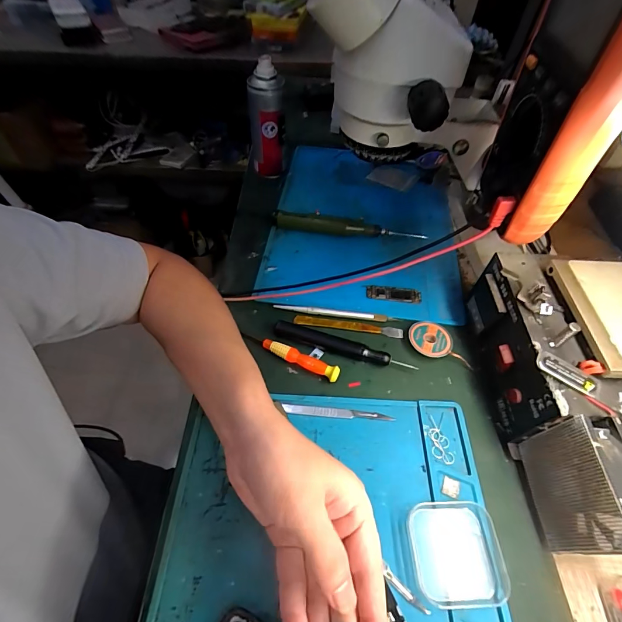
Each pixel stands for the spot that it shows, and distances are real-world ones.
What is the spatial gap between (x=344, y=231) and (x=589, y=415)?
323 mm

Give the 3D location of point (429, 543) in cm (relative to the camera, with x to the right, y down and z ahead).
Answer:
(9.0, 17.7, 26.3)

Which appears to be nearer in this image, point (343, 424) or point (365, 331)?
point (343, 424)

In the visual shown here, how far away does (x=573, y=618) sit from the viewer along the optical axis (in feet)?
0.81

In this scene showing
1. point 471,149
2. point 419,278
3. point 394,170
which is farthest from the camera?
point 394,170

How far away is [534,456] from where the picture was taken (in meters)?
0.29

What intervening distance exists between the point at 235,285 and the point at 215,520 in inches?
9.68

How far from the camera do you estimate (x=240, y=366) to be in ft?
0.89

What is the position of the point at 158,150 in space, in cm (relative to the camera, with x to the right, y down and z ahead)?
(-44.1, -46.5, 99.8)

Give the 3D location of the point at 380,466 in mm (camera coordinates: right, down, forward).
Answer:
(60, 135, 300)

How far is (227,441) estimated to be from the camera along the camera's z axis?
0.25 metres

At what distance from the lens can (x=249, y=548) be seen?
10.28 inches

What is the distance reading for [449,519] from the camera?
0.27m

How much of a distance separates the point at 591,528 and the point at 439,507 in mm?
98

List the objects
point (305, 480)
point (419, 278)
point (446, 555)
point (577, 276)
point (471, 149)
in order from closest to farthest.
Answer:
1. point (305, 480)
2. point (446, 555)
3. point (577, 276)
4. point (471, 149)
5. point (419, 278)

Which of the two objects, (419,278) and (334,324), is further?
(419,278)

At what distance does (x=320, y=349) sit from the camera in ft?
1.21

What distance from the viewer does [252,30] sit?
800 mm

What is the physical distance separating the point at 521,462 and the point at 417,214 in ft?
1.16

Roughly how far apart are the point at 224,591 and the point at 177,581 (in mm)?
35

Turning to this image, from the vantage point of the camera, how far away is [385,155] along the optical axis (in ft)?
1.22

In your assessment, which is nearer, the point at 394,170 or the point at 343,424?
the point at 343,424

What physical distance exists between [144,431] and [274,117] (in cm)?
104.9
